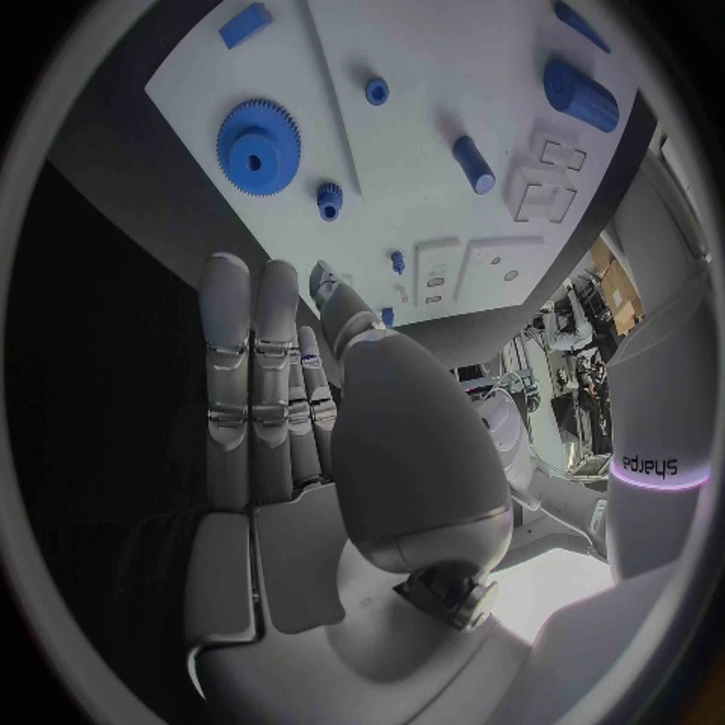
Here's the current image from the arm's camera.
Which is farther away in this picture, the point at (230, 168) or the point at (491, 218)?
The point at (491, 218)
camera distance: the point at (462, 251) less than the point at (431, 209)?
Nope
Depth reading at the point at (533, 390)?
122.7 cm
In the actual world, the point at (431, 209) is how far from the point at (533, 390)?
171.6 cm
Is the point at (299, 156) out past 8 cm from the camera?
Yep
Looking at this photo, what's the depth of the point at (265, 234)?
17.3 cm
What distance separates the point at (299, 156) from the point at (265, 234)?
8.1 cm
